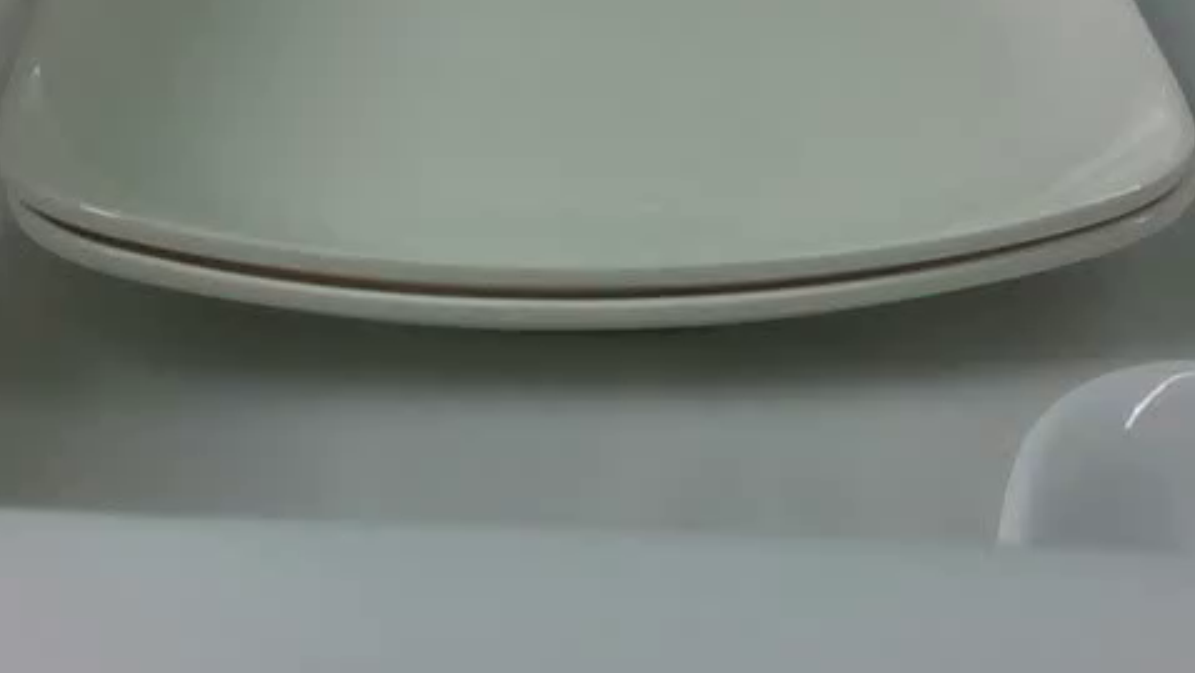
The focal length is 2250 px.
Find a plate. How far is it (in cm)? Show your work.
Pixel: (706, 43)
Opposite edges: (27, 48), (1149, 31)
Apparent size = sqrt((1149 - 27)^2 + (48 - 31)^2) = 1122 px
Actual size: about 23.1 cm
Distance = focal length * actual size / apparent size = 2250 * 23.1 / 1122 = 46.3 cm
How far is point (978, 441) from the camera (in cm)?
40.5
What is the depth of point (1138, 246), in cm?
45.9
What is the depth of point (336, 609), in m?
0.145
